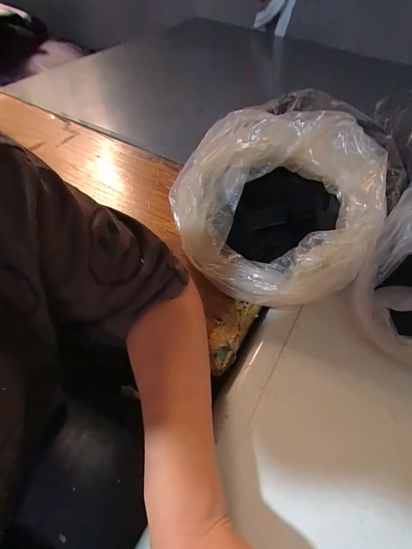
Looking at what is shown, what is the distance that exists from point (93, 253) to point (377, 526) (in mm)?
352

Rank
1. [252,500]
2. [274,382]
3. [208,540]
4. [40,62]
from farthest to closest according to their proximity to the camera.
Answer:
[40,62], [274,382], [252,500], [208,540]

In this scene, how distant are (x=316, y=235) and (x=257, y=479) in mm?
276

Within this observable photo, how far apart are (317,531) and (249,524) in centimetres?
6.1

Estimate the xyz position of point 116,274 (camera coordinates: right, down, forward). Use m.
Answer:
(-0.081, 0.000, 0.272)

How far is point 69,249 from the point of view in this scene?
0.228 m

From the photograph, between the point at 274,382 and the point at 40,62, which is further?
the point at 40,62

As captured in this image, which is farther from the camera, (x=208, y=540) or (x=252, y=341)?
(x=252, y=341)

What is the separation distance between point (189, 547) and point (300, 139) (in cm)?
43.6

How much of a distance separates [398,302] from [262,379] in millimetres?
227

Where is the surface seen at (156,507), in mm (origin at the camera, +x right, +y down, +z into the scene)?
(-38, 181, 233)

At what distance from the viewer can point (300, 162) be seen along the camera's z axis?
43.0 centimetres

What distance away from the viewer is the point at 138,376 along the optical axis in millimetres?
291

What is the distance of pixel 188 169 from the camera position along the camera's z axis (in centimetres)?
44.3

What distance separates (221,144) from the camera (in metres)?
0.421

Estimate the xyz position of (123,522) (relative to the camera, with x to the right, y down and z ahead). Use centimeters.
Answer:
(-9.4, 28.5, 34.6)

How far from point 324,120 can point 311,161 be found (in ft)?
0.173

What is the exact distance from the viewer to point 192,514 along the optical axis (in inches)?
8.96

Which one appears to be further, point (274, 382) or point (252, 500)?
point (274, 382)

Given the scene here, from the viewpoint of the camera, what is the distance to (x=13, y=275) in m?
0.211

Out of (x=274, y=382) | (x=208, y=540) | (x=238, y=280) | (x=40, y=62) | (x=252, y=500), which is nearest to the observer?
(x=208, y=540)

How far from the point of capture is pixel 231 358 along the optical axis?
1.185 feet

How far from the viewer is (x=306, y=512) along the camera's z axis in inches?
10.93
